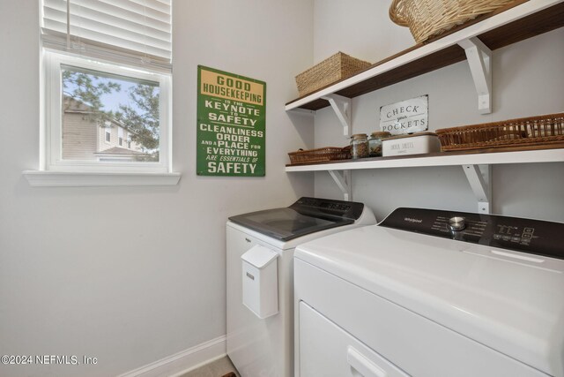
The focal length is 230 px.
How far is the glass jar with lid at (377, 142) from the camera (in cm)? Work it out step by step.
Edges: (382, 131), (370, 157)
Real span ≈ 15.7 cm
Span in pixels = √((382 − 370)² + (157 − 131)²) = 29 px
Depth = focal length × real span ÷ span in pixels = 230 × 15.7 ÷ 29 = 124.5 cm
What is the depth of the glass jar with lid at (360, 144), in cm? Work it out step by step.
Edges: (359, 133), (359, 158)
Real span ≈ 14.5 cm
Span in pixels = 158 − 133 = 25 px
Depth = focal length × real span ÷ span in pixels = 230 × 14.5 ÷ 25 = 133.4 cm
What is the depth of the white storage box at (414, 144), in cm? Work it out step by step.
Edges: (381, 147), (439, 141)
Real span ≈ 26.6 cm
Span in pixels = √((439 − 381)² + (147 − 141)²) = 58 px
Depth = focal length × real span ÷ span in pixels = 230 × 26.6 ÷ 58 = 105.5 cm
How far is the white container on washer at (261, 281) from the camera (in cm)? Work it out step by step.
Edges: (260, 245), (259, 318)
Real span ≈ 32.3 cm
Span in pixels = √((260 − 259)² + (318 − 245)²) = 73 px
Depth = focal length × real span ÷ span in pixels = 230 × 32.3 ÷ 73 = 101.8 cm
